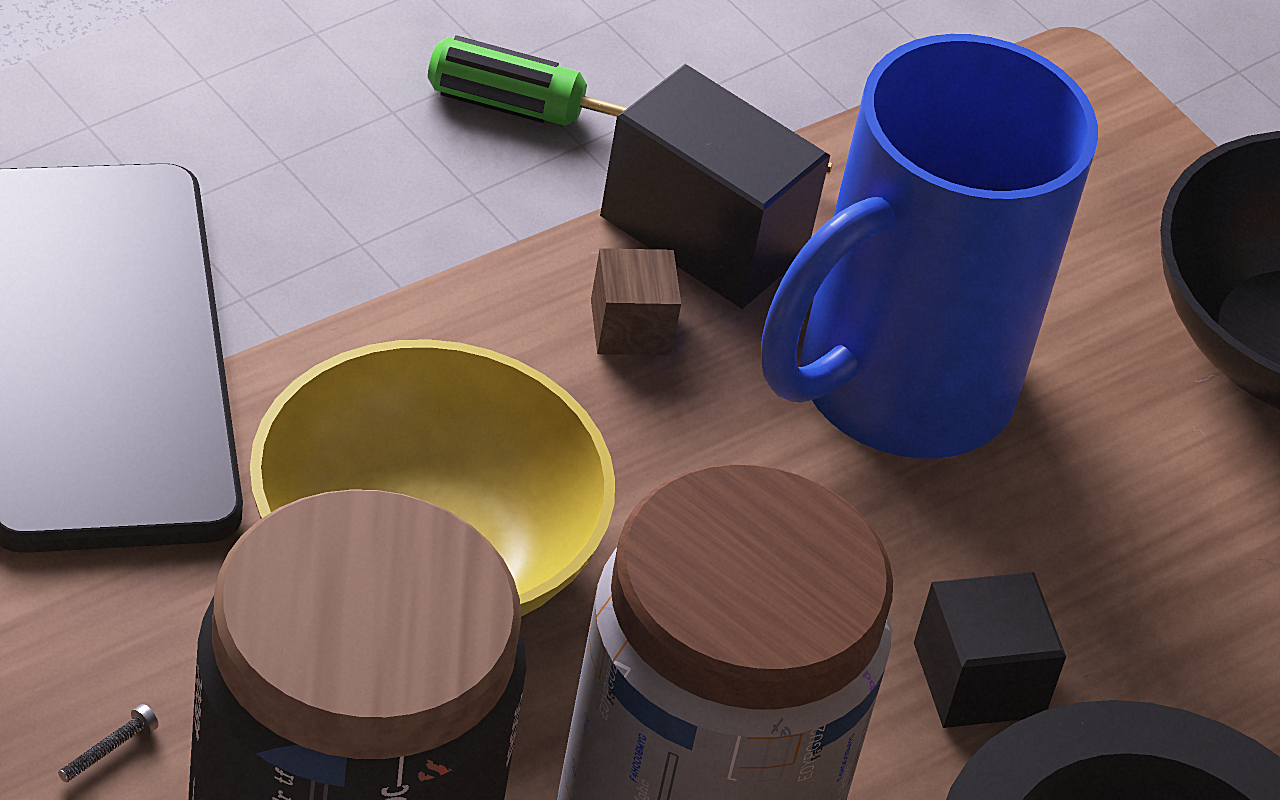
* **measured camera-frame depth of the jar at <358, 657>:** 801 mm.
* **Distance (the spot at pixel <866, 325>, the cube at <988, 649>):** 107 mm.
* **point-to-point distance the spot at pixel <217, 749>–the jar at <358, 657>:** 44 mm.
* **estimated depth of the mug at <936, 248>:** 966 mm.
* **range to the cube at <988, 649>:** 944 mm.
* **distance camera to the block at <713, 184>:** 1035 mm.
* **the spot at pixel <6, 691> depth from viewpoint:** 930 mm.
